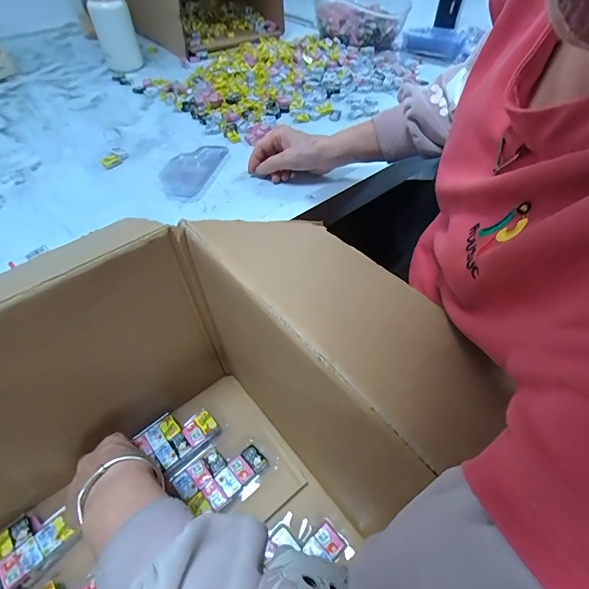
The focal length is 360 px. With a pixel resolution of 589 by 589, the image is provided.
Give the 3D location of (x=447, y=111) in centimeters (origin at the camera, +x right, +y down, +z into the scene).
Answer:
(17.5, -21.0, 40.9)

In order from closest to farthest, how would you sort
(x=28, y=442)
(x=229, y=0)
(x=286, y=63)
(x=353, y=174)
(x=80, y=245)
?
(x=28, y=442) → (x=80, y=245) → (x=353, y=174) → (x=286, y=63) → (x=229, y=0)

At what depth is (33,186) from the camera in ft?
1.711

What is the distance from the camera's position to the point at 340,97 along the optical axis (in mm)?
709

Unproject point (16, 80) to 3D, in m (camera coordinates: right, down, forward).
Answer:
(-0.590, -0.456, 0.759)

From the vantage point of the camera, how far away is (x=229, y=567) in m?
0.165

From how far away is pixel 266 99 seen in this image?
679 millimetres

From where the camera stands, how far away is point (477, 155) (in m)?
0.262

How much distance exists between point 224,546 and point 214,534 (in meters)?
0.010

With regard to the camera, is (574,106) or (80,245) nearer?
(574,106)

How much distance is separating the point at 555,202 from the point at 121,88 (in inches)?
33.14

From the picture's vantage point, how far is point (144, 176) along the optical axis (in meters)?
0.529

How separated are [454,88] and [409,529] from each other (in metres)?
0.442

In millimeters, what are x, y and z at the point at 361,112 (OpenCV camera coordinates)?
(124, -335, 658)

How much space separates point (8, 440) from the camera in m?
0.309

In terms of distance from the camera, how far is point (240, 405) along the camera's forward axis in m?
0.428

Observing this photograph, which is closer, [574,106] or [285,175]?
[574,106]

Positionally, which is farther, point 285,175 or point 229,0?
point 229,0

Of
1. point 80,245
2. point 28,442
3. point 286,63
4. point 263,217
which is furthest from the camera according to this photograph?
point 286,63

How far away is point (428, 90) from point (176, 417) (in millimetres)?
482

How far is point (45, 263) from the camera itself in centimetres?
38.2

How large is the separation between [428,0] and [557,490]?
2013 mm

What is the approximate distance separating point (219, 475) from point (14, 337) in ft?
0.743
